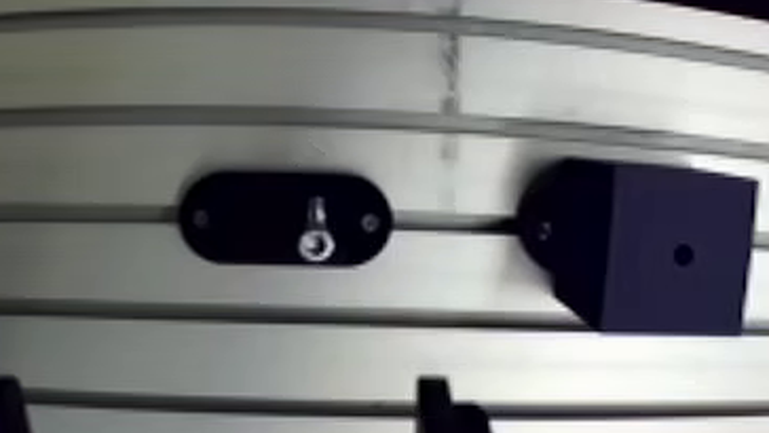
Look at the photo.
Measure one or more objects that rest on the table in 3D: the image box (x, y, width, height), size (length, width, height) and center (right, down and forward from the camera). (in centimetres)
- black block with hole: [518, 158, 238, 178]; [9.6, 7.4, 7.1]; [11.8, 1.0, 38.1] cm
- black oval plate: [177, 171, 216, 95]; [10.0, 4.3, 1.8]; [-4.8, -0.1, 39.4] cm

